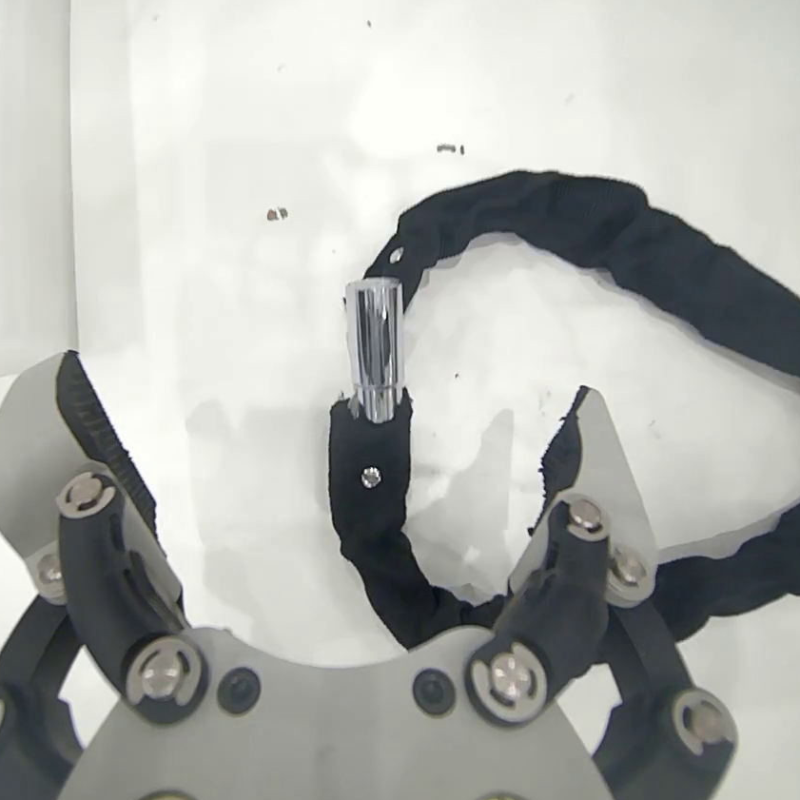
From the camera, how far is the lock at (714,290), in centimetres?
I'd say 15.8 centimetres.
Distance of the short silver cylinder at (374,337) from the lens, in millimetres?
It's about 148 millimetres away.
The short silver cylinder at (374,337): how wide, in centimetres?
It's about 1.7 centimetres across.
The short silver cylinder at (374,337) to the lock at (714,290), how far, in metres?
About 0.125 metres.
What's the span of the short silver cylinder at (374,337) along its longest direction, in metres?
0.048 metres or so.
